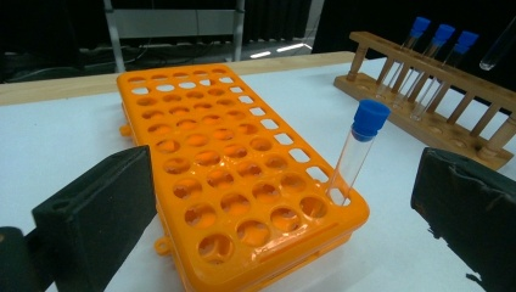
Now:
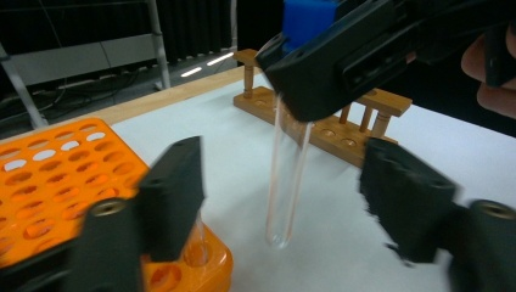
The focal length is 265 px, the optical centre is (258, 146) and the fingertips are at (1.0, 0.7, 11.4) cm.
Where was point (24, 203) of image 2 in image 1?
[181, 118]
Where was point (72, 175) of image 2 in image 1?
[215, 106]
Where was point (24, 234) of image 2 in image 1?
[186, 140]
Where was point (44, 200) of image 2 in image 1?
[196, 120]
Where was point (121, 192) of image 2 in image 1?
[260, 129]
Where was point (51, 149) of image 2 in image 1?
[192, 81]
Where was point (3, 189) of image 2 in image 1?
[161, 103]
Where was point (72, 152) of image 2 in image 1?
[210, 88]
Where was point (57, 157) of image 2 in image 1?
[199, 89]
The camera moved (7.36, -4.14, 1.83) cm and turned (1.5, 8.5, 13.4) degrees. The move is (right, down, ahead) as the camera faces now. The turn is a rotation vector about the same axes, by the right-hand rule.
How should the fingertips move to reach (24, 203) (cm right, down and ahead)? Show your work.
Match in image 1: (181, 118)
Lens distortion: small
Corrected for the turn = (181, 118) rotated by (-1.5, -8.5, -13.4) degrees = (133, 148)
Disparity in x = 133 - 24 = 109 px
Pixels from centre = 133 - 258 = -125 px
Depth = (focal length × move right - pixels from centre × move ahead) / disparity = (265 × 7.36 - (-125) × 1.83) / 109 = (1950.4 - (-228.75)) / 109 = 2179.15 / 109 = 20.0 cm
Right of the camera ≈ -17.8 cm
Down from the camera ≈ 4.4 cm
Offset = (right, down, depth) - fingertips = (-17.8, 4.4, 20.0) - (1.0, 0.7, 11.4) = (-18.8, 3.7, 8.6) cm
Between the fingers? no
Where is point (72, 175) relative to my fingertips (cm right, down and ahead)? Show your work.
Match in image 1: (215, 106)
Lens distortion: small
Corrected for the turn = (215, 106) rotated by (-1.5, -8.5, -13.4) degrees = (166, 128)
Disparity in x = 166 - 72 = 94 px
Pixels from centre = 166 - 258 = -92 px
Depth = (focal length × move right - pixels from centre × move ahead) / disparity = (265 × 7.36 - (-92) × 1.83) / 94 = (1950.4 - (-168.36)) / 94 = 2118.76 / 94 = 22.5 cm
Right of the camera = (x - centre x) × depth / focal length = (72 - 258) × 22.5 / 265 = -15.8 cm
Down from the camera = (y - centre y) × depth / focal length = (175 - 146) × 22.5 / 265 = 2.5 cm
Offset = (right, down, depth) - fingertips = (-15.8, 2.5, 22.5) - (1.0, 0.7, 11.4) = (-16.8, 1.8, 11.1) cm
Between the fingers? no
